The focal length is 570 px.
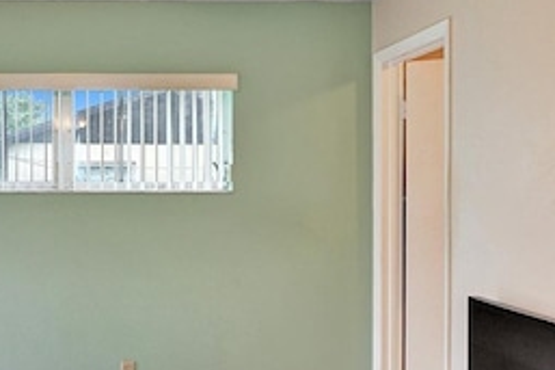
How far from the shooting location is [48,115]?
2949 millimetres

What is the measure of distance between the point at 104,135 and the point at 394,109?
5.17 feet

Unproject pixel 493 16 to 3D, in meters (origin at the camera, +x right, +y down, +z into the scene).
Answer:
(0.79, -0.66, 2.54)

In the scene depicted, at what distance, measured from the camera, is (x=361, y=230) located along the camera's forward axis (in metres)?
3.42

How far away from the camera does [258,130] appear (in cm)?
328

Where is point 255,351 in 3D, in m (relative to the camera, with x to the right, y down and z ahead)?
(-0.15, 0.93, 3.24)

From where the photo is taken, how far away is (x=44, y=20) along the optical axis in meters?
2.93

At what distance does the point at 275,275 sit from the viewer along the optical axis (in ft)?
10.8

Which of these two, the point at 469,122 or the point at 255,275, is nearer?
the point at 469,122

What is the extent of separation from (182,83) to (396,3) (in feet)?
3.82

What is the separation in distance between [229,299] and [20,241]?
4.00 feet

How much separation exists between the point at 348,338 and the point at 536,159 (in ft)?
4.97

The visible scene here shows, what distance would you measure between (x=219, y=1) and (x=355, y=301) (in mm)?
1845

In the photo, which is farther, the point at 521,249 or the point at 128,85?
the point at 128,85

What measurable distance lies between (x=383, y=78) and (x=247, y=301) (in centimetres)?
143

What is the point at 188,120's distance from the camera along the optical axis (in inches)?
126

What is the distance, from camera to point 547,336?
7.14ft

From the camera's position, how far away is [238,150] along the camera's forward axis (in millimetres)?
3253

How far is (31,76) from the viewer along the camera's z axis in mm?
2868

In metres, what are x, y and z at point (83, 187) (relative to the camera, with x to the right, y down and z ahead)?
(-1.08, 0.01, 3.00)

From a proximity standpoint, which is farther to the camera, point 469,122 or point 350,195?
point 350,195
